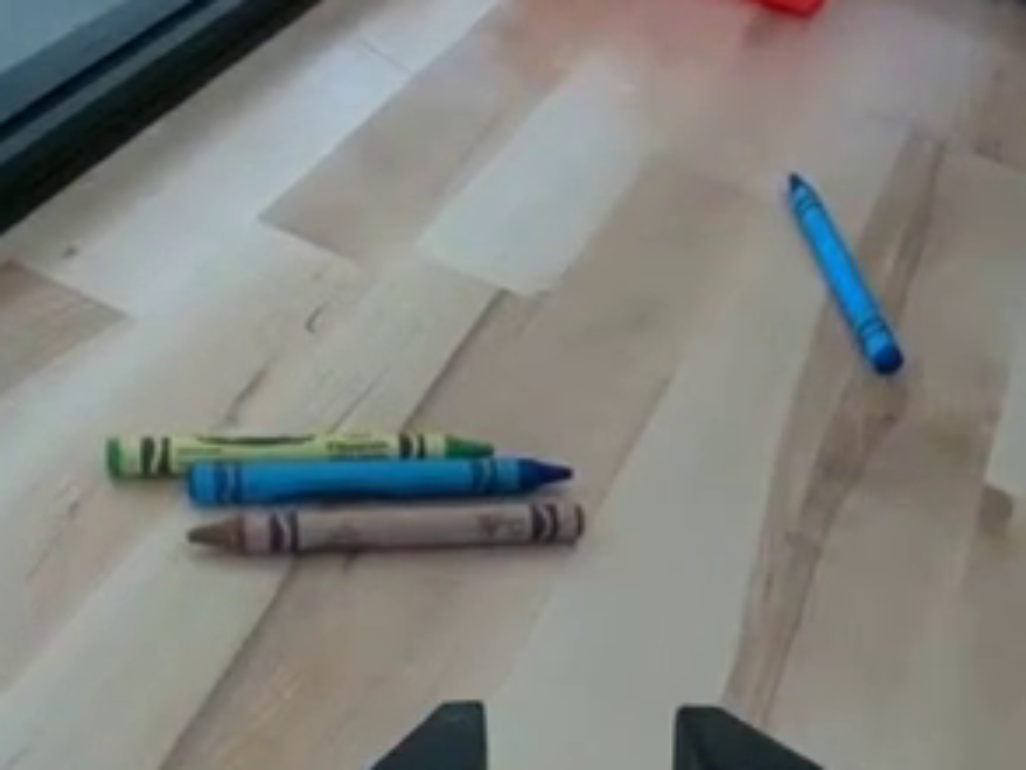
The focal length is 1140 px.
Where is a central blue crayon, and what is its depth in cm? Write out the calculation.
Pixel: (446, 477)
Edge pixels: (187, 485), (568, 478)
Size in the image = sqrt((568 - 187)^2 + (485 - 478)^2) = 381 px
Physical size ≈ 9.1 cm
Depth = focal length * physical size / size in the image = 1140 * 9.1 / 381 = 27.2 cm
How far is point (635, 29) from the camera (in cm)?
43.9
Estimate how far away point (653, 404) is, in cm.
30.9
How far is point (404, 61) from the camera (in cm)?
40.2
